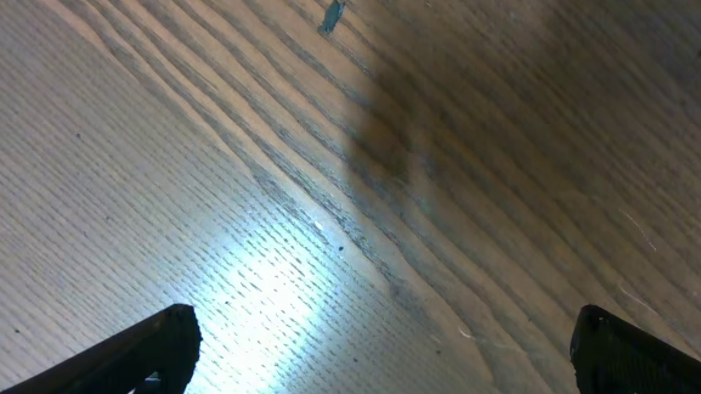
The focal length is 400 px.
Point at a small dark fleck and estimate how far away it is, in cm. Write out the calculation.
Location: (333, 15)
Endpoints: (324, 33), (339, 1)
Span in pixels = √((339 - 324)² + (33 - 1)²) = 35 px
Real span ≈ 1.4 cm
Depth = focal length · real span / span in pixels = 400 · 1.4 / 35 = 16.0 cm
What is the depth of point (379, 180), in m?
0.17
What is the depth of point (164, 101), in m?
0.17
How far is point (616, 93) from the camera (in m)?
0.16
